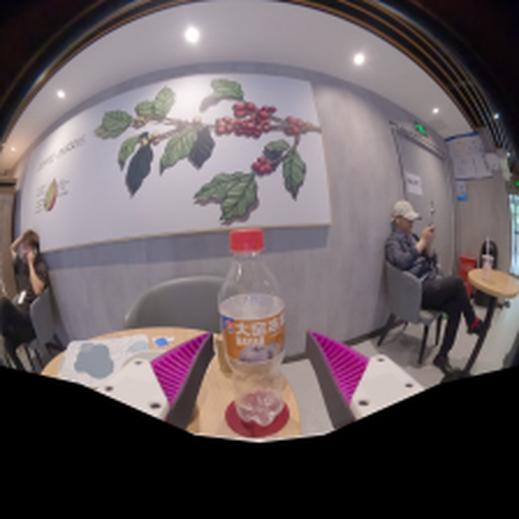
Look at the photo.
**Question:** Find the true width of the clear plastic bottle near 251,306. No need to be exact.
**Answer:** 2 in

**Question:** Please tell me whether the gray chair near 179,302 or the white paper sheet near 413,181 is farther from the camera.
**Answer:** the white paper sheet

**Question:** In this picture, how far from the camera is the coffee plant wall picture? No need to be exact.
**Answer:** 44 in

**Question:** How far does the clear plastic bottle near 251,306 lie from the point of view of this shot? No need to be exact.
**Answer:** 6 in

